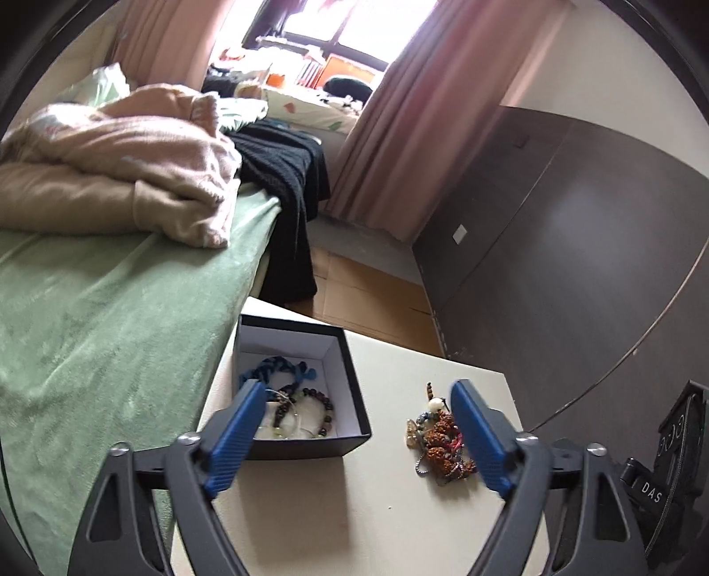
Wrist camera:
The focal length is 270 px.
**Camera-wise, the spot at (313, 355) or the spot at (394, 503), which is closer? Use a full sentence.**
Between the spot at (313, 355) and the spot at (394, 503), the lens is nearest to the spot at (394, 503).

**What depth would a depth sensor at the camera report for the spot at (333, 107)? Roughly is fine. Use a full sentence.**
The estimated depth of the spot at (333, 107) from the camera is 123 cm.

**Compare the depth of the spot at (358, 470) and the spot at (560, 172); which is closer to the camera? Use a full sentence.**
Checking the spot at (358, 470) against the spot at (560, 172), the one with less depth is the spot at (358, 470).

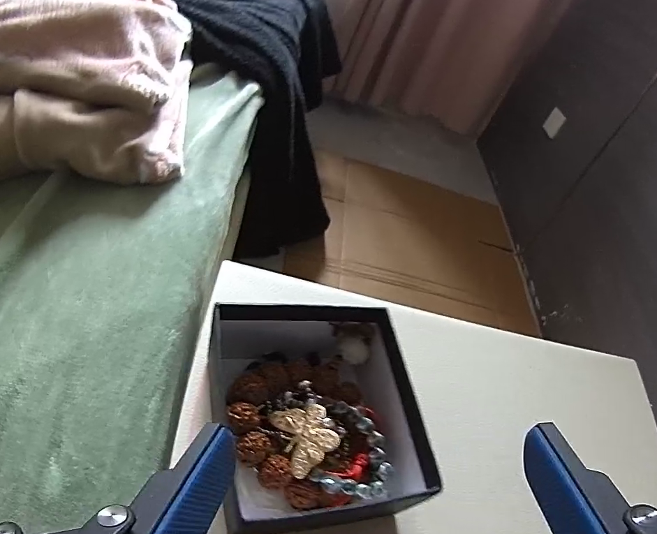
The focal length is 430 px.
**Camera-wise, the spot at (619, 21) or the spot at (487, 523), which is closer? Use a full sentence.**
Between the spot at (619, 21) and the spot at (487, 523), the lens is nearest to the spot at (487, 523).

**What depth would a depth sensor at the camera report for the spot at (624, 317)? Roughly is fine. Use a full sentence.**
The estimated depth of the spot at (624, 317) from the camera is 75 cm.

**Compare the depth of the spot at (255, 408) and the spot at (410, 244); which is closer to the camera? Use a full sentence.**
Checking the spot at (255, 408) against the spot at (410, 244), the one with less depth is the spot at (255, 408).

